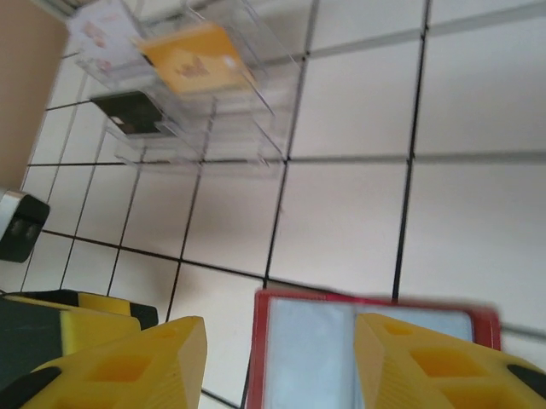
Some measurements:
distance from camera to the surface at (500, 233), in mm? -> about 195 mm
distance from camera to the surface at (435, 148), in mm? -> about 226 mm
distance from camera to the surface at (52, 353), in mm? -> about 142 mm
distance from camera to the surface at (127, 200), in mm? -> about 391 mm
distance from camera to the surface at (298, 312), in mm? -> about 239 mm
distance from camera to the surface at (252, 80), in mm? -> about 261 mm
